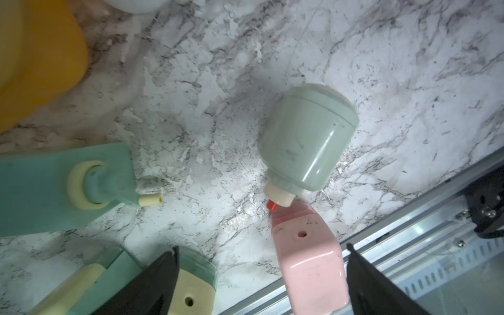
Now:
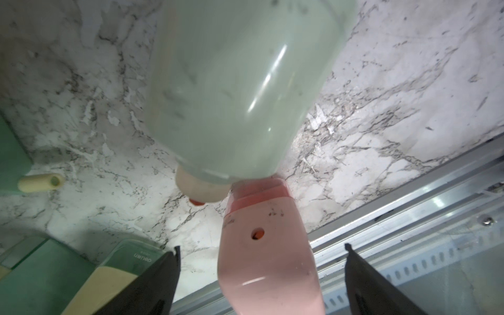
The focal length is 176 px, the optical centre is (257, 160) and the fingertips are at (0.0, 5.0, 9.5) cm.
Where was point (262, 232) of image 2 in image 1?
[305, 233]
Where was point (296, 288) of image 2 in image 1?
[331, 267]
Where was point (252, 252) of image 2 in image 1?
[300, 244]
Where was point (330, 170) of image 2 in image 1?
[340, 199]
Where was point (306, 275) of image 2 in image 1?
[337, 258]
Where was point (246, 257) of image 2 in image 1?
[297, 247]
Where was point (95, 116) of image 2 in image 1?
[188, 156]
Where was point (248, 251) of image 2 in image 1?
[298, 244]
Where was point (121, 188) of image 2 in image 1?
[191, 208]
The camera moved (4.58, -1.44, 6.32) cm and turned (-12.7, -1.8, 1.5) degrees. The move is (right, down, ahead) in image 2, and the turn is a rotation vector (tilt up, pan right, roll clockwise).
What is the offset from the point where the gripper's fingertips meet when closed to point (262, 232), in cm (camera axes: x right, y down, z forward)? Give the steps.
In image 1: (305, 233)
Lens distortion: small
Corrected for the turn = (305, 233) rotated by (12.7, 1.8, -1.5) degrees = (309, 190)
Disparity in x = 309 - 262 = 47 px
Pixels from centre = 309 - 257 = 52 px
Depth = (focal length * move right - pixels from centre * move ahead) / disparity = (176 * 4.58 - 52 * 6.32) / 47 = (806.08 - 328.64) / 47 = 477.44 / 47 = 10.2 cm
Right of the camera: about 0.3 cm
Down from the camera: about 3.9 cm
From the fingertips = (right, down, depth) - fingertips = (0.3, 3.9, 10.2) - (0.0, 5.0, 9.5) = (0.3, -1.1, 0.7) cm
Between the fingers? maybe
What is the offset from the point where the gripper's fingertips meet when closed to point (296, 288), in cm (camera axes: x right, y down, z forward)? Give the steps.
In image 1: (331, 267)
Lens distortion: small
Corrected for the turn = (331, 267) rotated by (12.7, 1.8, -1.5) degrees = (332, 218)
Disparity in y = 218 - 288 = -70 px
Pixels from centre = 218 - 160 = 58 px
Depth = (focal length * move down - pixels from centre * move ahead) / disparity = (176 * (-1.44) - 58 * 6.32) / (-70) = (-253.44 - 366.56) / (-70) = -620 / (-70) = 8.9 cm
Right of the camera: about 1.9 cm
Down from the camera: about 6.0 cm
From the fingertips = (right, down, depth) - fingertips = (1.9, 6.0, 8.9) - (0.0, 5.0, 9.5) = (1.9, 1.0, -0.6) cm
Between the fingers? yes
